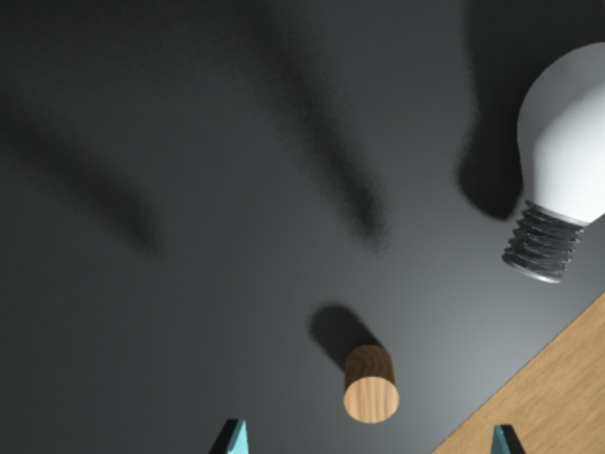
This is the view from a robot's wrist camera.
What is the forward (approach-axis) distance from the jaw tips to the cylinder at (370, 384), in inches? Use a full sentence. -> In the gripper's forward direction, the gap from the tips to the cylinder at (370, 384) measures 1.7 in.
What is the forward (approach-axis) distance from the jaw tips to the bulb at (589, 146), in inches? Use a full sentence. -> In the gripper's forward direction, the gap from the tips to the bulb at (589, 146) measures 1.0 in.
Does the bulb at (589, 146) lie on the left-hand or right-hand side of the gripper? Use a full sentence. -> From the hand's current position, the bulb at (589, 146) is to the right.
